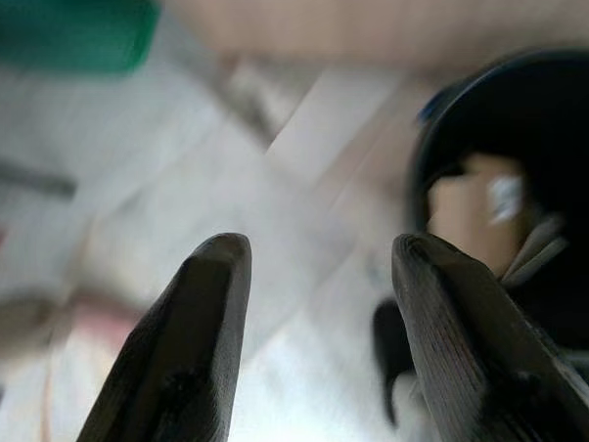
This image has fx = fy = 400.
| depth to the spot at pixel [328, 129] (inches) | 27.4 |
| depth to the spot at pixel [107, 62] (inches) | 31.3 |
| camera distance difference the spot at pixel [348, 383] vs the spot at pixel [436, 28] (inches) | 5.4 |
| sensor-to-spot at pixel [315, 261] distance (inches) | 26.4 |
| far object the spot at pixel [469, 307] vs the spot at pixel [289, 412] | spot at pixel [289, 412] |
